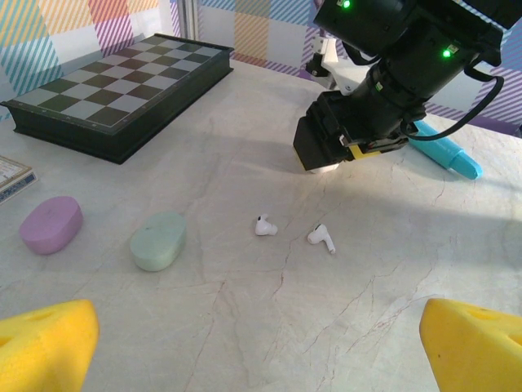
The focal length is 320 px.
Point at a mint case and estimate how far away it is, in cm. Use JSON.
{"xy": [158, 240], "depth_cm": 28.7}
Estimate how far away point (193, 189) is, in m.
0.378
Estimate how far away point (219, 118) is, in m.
0.506
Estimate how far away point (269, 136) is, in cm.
47.4
